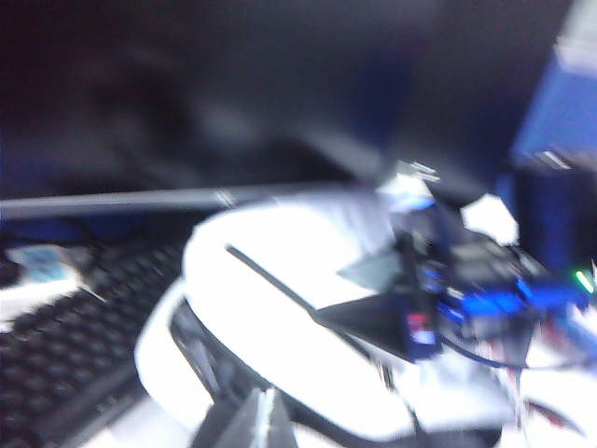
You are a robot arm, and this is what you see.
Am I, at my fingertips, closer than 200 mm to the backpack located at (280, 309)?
No
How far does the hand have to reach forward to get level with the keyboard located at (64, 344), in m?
Approx. 0.211 m
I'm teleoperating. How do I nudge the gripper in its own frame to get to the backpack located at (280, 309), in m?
0.018 m left; 0.185 m down; 0.247 m forward
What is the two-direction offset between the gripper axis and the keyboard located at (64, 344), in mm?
206 mm left; 195 mm down
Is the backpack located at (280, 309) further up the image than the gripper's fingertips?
Yes
